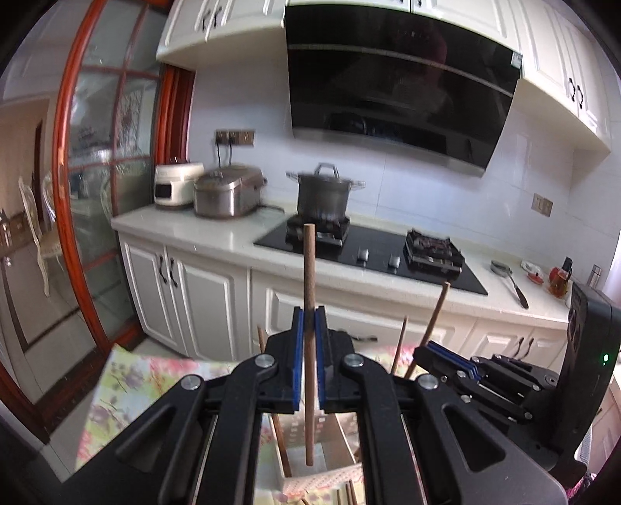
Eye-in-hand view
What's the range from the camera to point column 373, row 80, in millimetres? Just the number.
699
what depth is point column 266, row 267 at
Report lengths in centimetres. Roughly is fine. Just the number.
68
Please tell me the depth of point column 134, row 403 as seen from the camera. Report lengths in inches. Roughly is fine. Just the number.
11
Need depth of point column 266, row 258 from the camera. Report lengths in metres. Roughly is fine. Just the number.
0.68
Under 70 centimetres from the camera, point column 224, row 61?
No
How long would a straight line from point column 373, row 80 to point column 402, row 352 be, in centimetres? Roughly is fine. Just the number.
91
